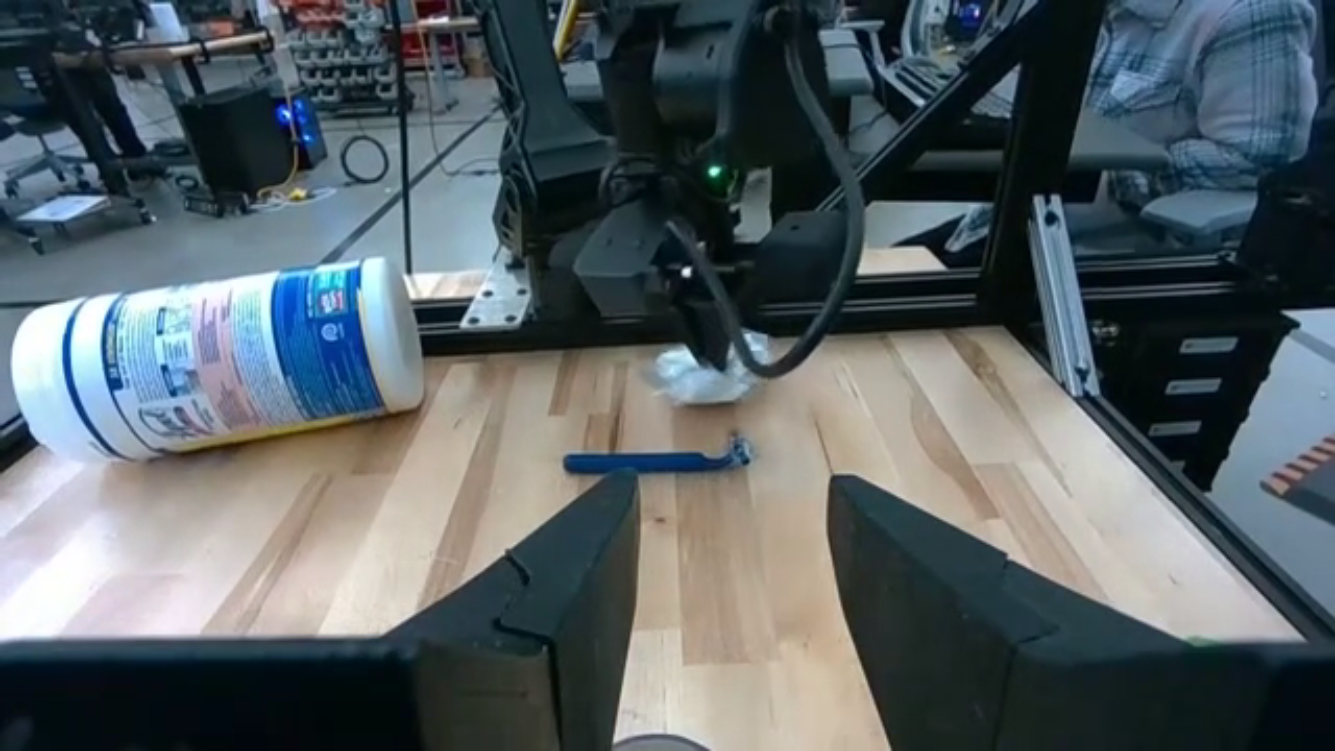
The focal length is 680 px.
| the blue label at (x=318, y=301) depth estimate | 0.418 metres |
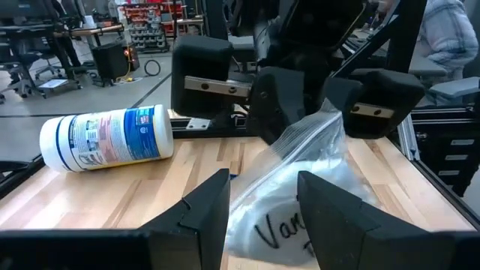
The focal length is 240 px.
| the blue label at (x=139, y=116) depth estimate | 0.440 metres |
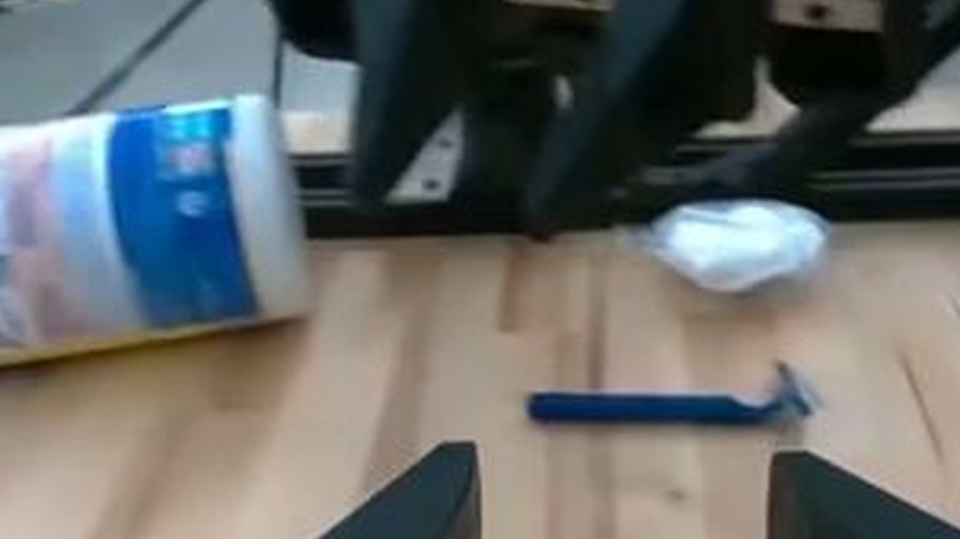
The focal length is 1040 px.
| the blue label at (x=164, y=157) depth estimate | 0.439 metres |
